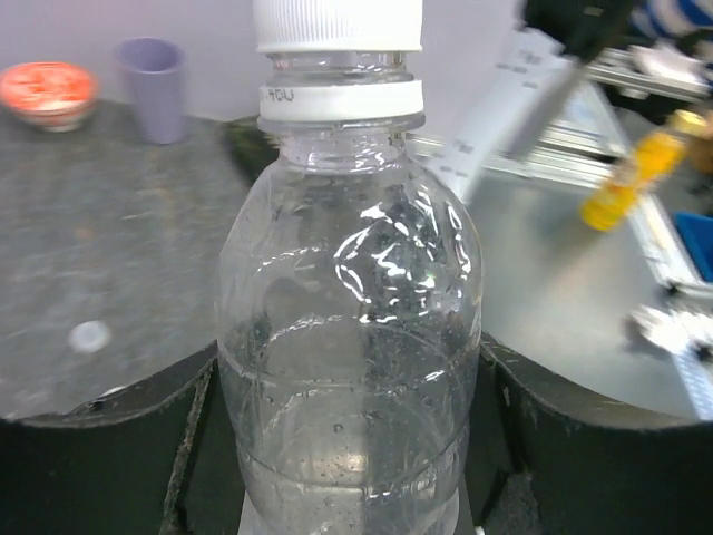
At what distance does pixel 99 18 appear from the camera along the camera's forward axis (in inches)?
25.26

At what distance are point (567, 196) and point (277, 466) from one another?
844 mm

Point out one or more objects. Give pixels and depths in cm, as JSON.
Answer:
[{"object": "purple cup", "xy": [153, 73], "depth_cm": 55.7}]

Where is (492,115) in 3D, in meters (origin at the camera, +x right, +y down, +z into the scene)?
(0.132, -0.157, 0.443)

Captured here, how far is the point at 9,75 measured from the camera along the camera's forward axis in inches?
23.61

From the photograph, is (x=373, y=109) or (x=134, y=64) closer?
(x=373, y=109)

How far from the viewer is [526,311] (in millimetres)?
628

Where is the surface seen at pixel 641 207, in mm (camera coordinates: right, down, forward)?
(542, -119, 843)

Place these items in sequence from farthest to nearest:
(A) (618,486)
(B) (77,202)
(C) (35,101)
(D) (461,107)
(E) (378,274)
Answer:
(D) (461,107)
(C) (35,101)
(B) (77,202)
(E) (378,274)
(A) (618,486)

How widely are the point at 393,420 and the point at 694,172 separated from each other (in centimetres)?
329.6

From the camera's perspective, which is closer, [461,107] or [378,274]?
[378,274]

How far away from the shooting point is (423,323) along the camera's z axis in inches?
3.12

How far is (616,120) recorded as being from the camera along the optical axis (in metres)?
1.03

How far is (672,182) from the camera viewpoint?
2.50m

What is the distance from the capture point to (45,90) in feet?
2.07

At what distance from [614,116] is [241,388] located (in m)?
1.21

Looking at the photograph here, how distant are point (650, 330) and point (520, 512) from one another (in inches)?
26.93

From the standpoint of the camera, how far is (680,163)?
264.8 centimetres
